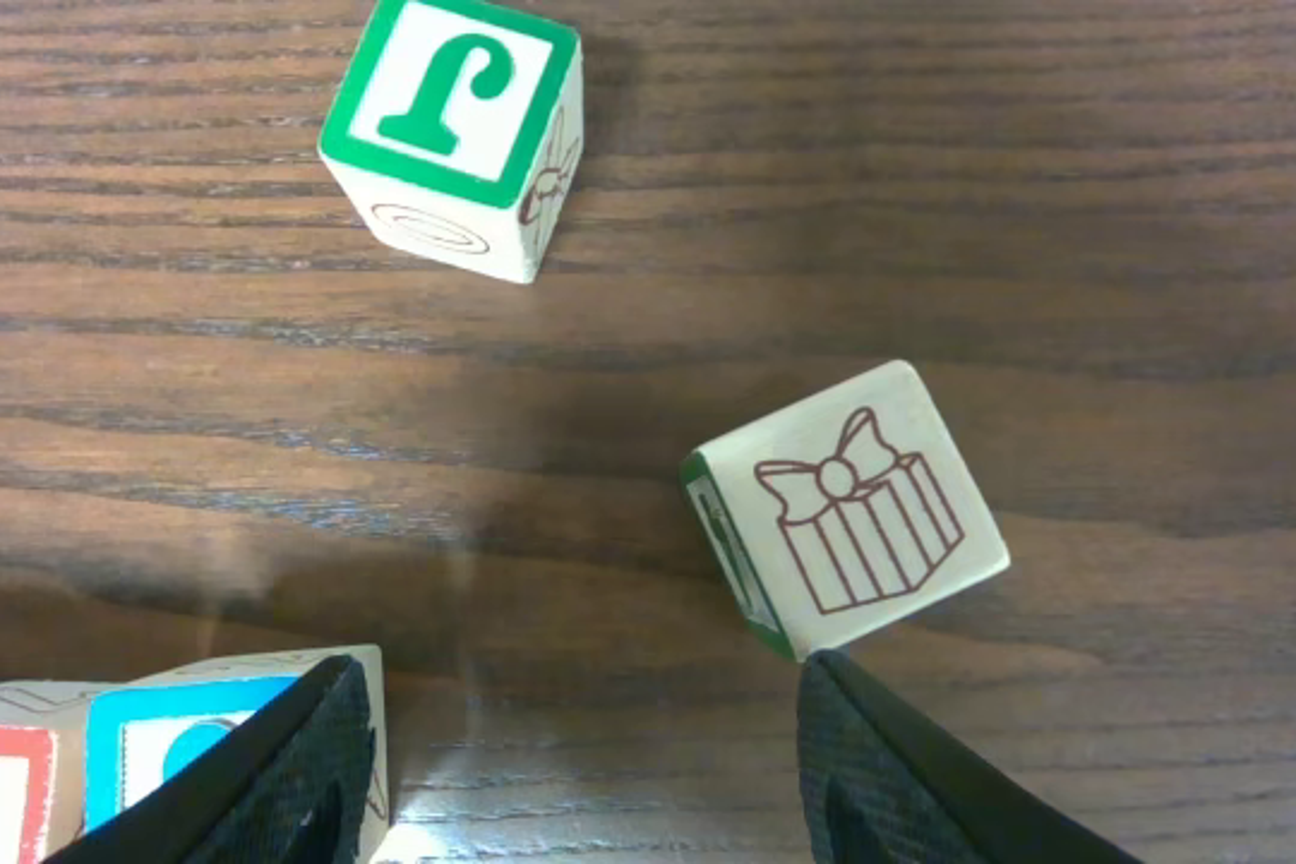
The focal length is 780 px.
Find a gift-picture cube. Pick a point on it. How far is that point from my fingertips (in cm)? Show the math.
Where the fingertips would meet: at (572, 714), depth ~ 9.5 cm
Gift-picture cube: at (834, 495), depth ~ 9.8 cm
Forward = object depth - fingertip depth = 9.8 - 9.5 = 0.3 cm
Right of the fingertips ~ 3.3 cm
Down from the fingertips ~ -2.6 cm
Total distance = sqrt(forward**2 + right**2 + down**2) = sqrt(0.3**2 + 3.3**2 + (-2.6)**2) = 4.2 cm
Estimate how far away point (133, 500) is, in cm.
13.1
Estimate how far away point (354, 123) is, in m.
0.11
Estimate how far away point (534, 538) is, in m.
0.13
